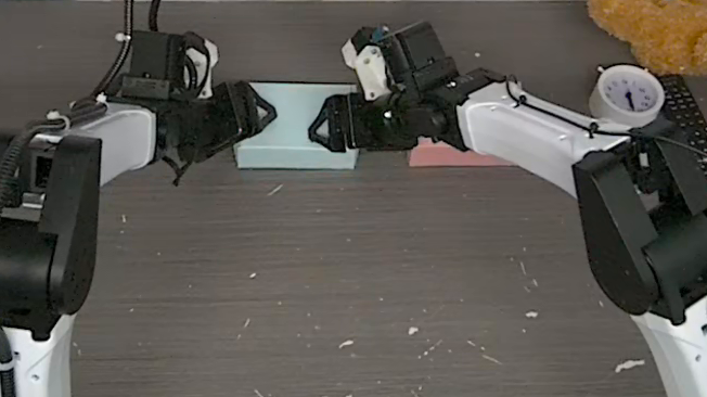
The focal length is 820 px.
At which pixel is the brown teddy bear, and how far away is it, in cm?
(685, 30), 108.8 cm
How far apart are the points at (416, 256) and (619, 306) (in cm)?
34.9
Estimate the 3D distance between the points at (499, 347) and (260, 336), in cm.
26.4
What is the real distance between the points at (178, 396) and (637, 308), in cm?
49.0
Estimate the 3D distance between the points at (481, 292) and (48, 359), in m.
0.517
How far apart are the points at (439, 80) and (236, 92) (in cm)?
24.2
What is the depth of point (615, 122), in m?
1.078
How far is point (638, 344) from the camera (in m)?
0.669
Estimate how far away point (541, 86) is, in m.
1.104
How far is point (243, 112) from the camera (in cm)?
96.3
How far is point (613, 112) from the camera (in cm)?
107.9
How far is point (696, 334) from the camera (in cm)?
62.8
